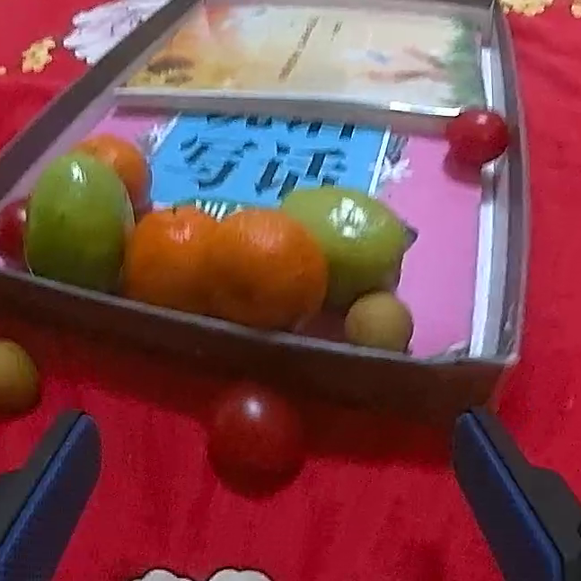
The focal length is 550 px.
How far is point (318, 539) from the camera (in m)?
0.14
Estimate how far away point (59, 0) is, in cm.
44.9
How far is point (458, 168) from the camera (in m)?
0.24
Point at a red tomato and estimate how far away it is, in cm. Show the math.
Location: (253, 447)
Opposite edges: (209, 438), (303, 438)
Apparent size = 303 − 209 = 94 px
True size ≈ 2.8 cm
Distance = focal length × true size ÷ apparent size = 550 × 2.8 ÷ 94 = 16.4 cm
